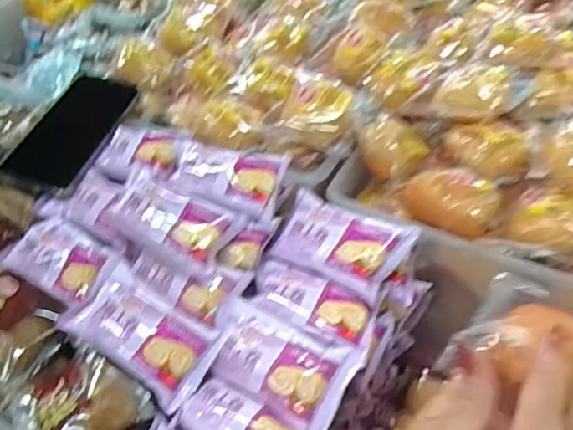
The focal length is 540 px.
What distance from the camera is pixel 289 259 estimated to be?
436mm

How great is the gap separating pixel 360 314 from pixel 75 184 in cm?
26.4

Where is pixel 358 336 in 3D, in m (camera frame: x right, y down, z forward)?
(0.050, 0.088, 0.392)

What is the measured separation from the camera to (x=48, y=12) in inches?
28.31

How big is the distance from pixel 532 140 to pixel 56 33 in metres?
0.567

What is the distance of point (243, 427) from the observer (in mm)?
351

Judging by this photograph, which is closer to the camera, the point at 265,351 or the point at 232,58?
the point at 265,351

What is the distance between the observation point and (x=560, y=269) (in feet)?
1.399

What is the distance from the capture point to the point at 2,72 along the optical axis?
27.81 inches

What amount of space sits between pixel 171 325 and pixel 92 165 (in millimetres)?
184

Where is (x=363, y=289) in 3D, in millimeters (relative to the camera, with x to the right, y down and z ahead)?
(55, 55, 404)

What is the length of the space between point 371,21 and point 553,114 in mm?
215

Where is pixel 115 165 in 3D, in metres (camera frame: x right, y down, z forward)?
(-0.155, -0.044, 0.471)

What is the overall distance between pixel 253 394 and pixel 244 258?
11.2 centimetres

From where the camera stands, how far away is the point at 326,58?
57.8 cm

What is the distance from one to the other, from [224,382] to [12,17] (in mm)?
702

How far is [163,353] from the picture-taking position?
36.3cm

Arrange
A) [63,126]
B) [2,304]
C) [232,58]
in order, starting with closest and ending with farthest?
[2,304] < [63,126] < [232,58]

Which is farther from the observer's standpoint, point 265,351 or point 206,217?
point 206,217

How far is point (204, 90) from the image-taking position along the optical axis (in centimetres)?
56.3

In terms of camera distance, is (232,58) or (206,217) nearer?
(206,217)

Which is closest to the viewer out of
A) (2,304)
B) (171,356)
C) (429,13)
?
(171,356)

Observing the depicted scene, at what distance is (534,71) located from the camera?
558mm
